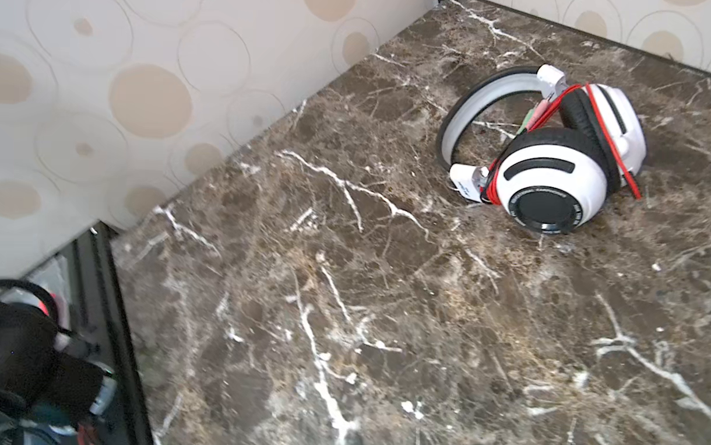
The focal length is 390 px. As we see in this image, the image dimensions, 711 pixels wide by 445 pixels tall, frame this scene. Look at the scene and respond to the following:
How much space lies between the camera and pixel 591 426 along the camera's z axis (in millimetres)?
266

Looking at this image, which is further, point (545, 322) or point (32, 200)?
point (32, 200)

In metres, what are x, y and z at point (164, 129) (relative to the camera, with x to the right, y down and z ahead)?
(-0.291, -0.135, 0.691)

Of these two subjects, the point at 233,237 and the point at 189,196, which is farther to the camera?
the point at 189,196

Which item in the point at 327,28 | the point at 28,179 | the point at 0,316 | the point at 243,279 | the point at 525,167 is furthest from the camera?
the point at 327,28

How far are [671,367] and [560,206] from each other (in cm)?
14.7

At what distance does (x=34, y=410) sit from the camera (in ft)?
1.371

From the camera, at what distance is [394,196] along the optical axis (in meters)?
0.490

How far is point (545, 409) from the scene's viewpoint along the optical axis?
0.938ft

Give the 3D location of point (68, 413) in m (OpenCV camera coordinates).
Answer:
(-0.279, 0.180, 0.438)

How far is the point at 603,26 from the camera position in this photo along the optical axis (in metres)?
0.532

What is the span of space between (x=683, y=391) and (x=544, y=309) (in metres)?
0.117

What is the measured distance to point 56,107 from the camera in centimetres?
61.8

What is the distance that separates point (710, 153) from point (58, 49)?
0.784m

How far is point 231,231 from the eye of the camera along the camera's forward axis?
572 mm

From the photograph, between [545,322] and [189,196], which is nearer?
[545,322]

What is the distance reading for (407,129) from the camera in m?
0.554

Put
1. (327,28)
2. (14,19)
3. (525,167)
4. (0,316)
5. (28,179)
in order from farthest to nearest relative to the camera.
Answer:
(327,28)
(28,179)
(14,19)
(0,316)
(525,167)

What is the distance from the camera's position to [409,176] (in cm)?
49.9

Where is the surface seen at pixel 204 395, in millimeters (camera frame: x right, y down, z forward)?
(-151, 169, 432)

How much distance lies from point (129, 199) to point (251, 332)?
39.2 cm

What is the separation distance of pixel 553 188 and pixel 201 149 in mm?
604

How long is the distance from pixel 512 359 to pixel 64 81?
656 millimetres
